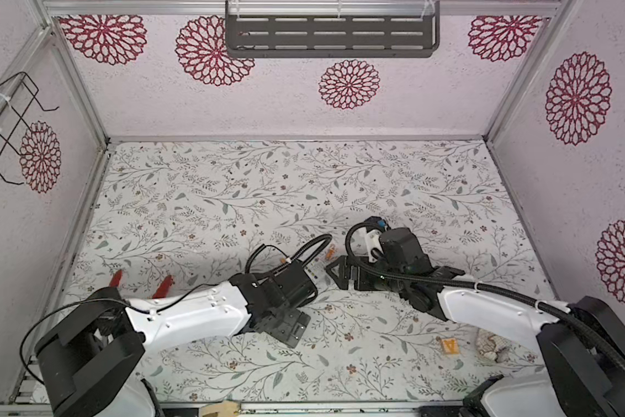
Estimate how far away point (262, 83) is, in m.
1.144
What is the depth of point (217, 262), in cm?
97.3
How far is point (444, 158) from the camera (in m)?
1.196
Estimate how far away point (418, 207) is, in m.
1.082
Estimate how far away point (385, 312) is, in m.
0.895
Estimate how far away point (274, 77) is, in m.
1.123
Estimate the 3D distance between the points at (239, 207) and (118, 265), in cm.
32.2
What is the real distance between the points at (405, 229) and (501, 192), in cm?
54.8
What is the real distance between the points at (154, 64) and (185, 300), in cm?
74.9
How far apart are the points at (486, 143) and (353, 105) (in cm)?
43.1
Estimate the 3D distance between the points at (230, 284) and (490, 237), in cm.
73.1
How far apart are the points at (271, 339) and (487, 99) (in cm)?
89.7
